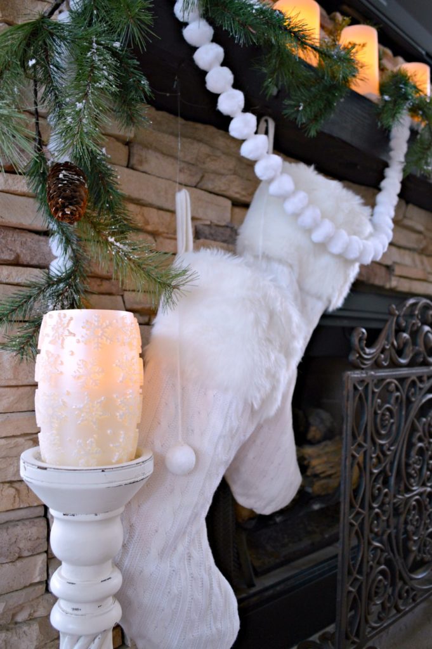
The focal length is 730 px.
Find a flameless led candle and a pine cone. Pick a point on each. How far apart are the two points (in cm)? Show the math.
Flameless led candle: pixel (88, 386), depth ≈ 75.6 cm
Pine cone: pixel (66, 192), depth ≈ 76.7 cm
Gap across the image ≈ 20.5 cm
Depth gap = 76.7 - 75.6 = 1.1 cm
Total distance = sqrt(gap across the image^2 + depth gap^2) = sqrt(20.5^2 + 1.1^2) = 20.5 cm
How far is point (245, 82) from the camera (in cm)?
100.4
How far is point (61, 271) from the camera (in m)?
0.86
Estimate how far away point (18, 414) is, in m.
0.88
